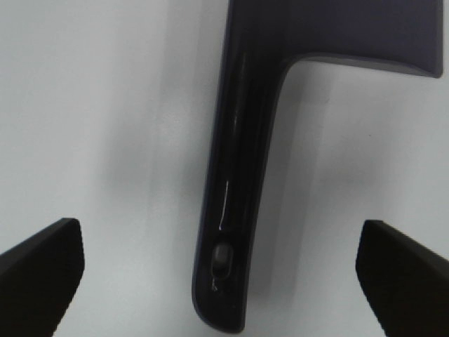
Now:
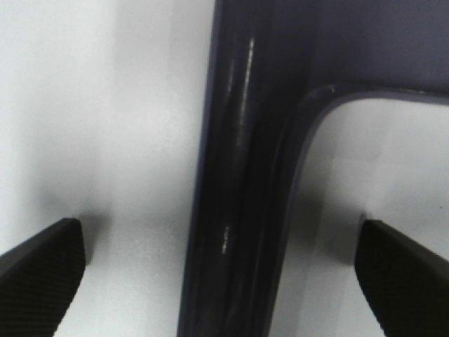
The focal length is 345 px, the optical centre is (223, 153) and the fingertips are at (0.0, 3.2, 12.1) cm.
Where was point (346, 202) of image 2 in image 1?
[310, 134]
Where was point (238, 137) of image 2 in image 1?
[240, 87]
